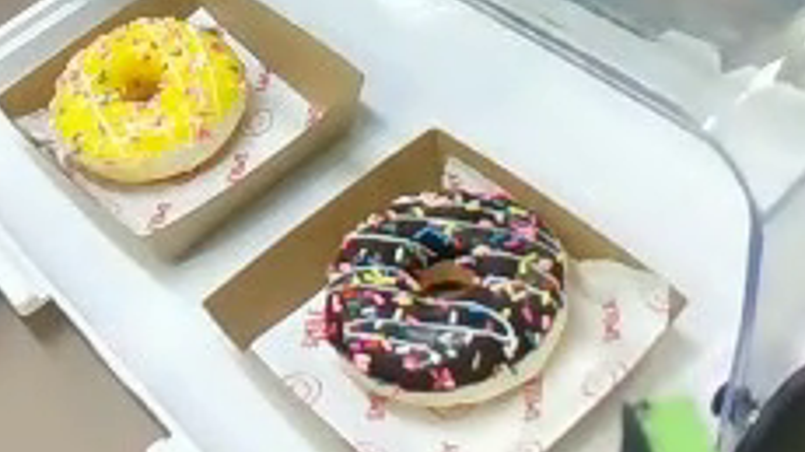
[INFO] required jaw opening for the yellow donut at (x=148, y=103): 0.095 m.
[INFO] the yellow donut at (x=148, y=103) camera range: 0.599 m.
